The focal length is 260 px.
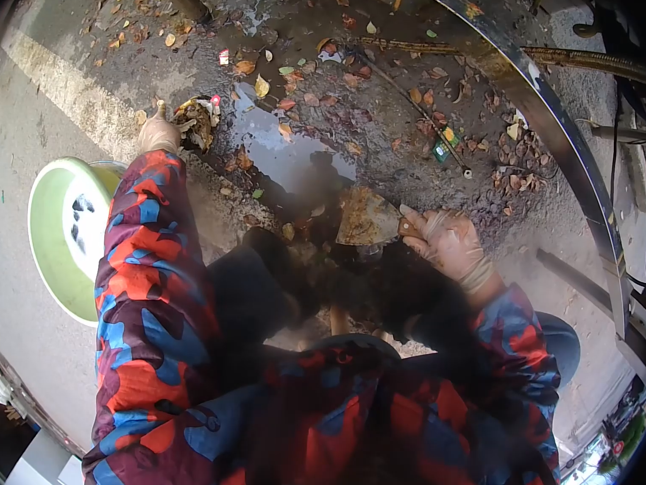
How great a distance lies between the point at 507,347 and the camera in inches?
10.09

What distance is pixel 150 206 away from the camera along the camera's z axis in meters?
0.25

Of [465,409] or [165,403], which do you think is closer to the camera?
[165,403]

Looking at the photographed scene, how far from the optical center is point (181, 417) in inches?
4.67

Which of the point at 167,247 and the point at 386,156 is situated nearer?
the point at 167,247

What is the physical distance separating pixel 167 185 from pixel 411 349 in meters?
0.77

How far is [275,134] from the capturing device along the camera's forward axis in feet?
1.78

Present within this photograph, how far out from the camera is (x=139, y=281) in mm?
176

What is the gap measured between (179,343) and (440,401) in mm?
237

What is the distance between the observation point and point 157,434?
0.326 ft

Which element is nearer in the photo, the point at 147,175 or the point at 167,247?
the point at 167,247

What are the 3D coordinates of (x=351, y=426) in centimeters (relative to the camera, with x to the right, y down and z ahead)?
(2.4, 12.7, 14.7)

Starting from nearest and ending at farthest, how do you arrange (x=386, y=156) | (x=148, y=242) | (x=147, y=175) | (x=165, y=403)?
1. (x=165, y=403)
2. (x=148, y=242)
3. (x=147, y=175)
4. (x=386, y=156)

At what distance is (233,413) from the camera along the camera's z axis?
0.15m

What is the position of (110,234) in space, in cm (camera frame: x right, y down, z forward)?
(-23.2, -0.9, 21.5)

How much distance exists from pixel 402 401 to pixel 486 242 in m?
0.62

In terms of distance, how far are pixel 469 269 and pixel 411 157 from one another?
1.090 ft

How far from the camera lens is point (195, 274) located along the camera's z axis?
25.9 cm

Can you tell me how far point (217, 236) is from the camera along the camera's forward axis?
605mm

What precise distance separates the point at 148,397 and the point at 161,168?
297 millimetres

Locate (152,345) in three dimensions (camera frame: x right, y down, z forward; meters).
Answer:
(-0.126, 0.080, 0.153)

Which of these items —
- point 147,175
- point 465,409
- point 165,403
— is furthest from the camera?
point 147,175

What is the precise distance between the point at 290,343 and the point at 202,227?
409 mm
